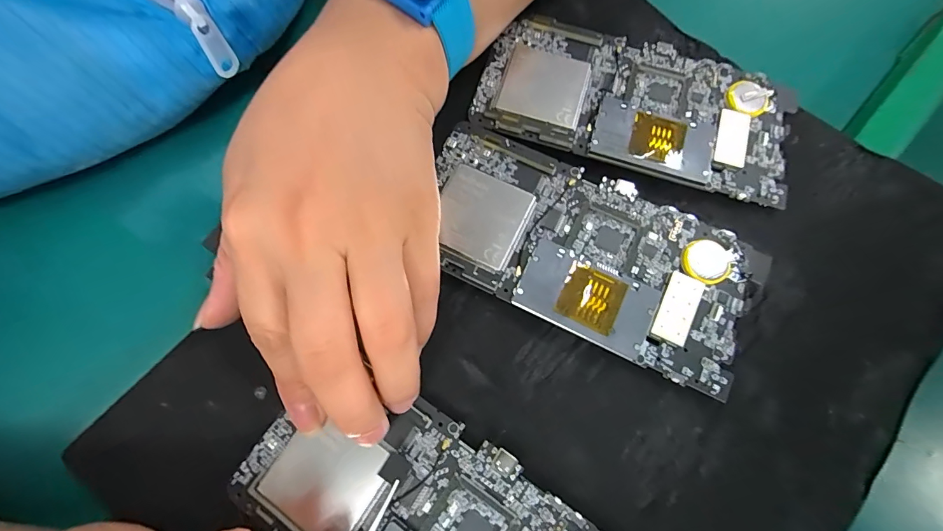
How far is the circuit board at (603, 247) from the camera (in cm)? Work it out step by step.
Endpoints: (436, 160), (748, 309)
Actual size ≈ 15.4 cm
Size in the image = √((748 - 436)² + (309 - 160)²) = 346 px
Focal length ≈ 400 px
Depth = focal length · actual size / size in the image = 400 · 15.4 / 346 = 17.8 cm
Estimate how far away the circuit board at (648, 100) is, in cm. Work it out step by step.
Endpoints: (481, 75), (784, 161)
Actual size ≈ 15.6 cm
Size in the image = √((784 - 481)² + (161 - 75)²) = 315 px
Depth = focal length · actual size / size in the image = 400 · 15.6 / 315 = 19.8 cm
